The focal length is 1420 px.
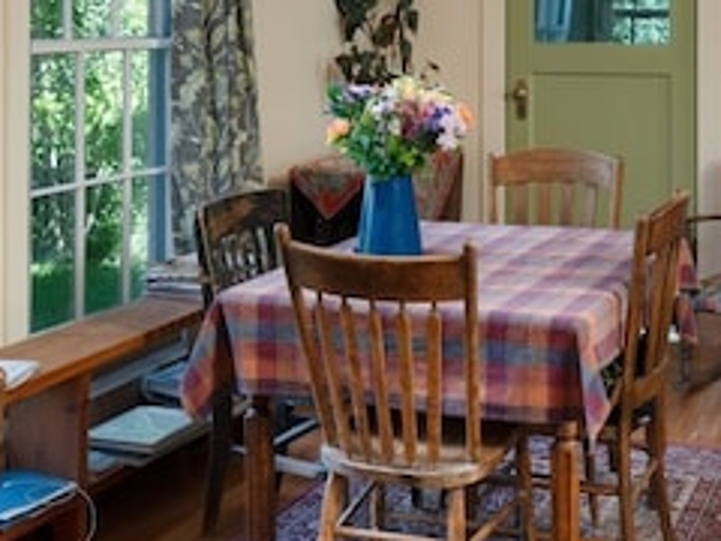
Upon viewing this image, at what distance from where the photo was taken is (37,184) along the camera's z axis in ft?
13.9

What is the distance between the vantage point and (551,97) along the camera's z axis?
19.7ft

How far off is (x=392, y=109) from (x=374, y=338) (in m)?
0.71

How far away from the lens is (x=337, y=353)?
9.82ft

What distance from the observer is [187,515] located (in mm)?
4077

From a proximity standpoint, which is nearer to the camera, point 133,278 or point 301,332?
point 301,332

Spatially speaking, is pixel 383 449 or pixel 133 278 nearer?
pixel 383 449

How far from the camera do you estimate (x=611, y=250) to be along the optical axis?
12.0 ft

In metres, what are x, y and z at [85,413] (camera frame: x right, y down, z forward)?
(-0.70, 0.36, 3.83)

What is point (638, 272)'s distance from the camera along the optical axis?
9.82 feet

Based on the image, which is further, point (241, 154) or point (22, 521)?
point (241, 154)

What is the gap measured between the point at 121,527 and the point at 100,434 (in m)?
0.28

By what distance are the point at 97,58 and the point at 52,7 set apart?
10.3 inches

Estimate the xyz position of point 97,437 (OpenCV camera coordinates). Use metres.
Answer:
(-0.72, 0.45, 4.09)

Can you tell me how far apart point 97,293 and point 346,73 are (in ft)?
5.83

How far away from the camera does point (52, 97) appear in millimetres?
4310

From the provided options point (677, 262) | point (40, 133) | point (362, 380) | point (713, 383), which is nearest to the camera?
point (362, 380)

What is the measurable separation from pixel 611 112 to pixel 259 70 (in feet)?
5.04

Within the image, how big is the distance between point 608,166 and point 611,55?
68.9 inches

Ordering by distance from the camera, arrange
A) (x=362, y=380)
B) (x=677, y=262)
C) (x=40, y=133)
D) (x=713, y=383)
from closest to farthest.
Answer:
(x=362, y=380) < (x=677, y=262) < (x=40, y=133) < (x=713, y=383)

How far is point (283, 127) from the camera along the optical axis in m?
5.52

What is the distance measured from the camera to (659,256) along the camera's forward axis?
10.4 feet

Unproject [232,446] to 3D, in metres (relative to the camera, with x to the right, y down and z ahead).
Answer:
(-0.35, 0.49, 4.11)
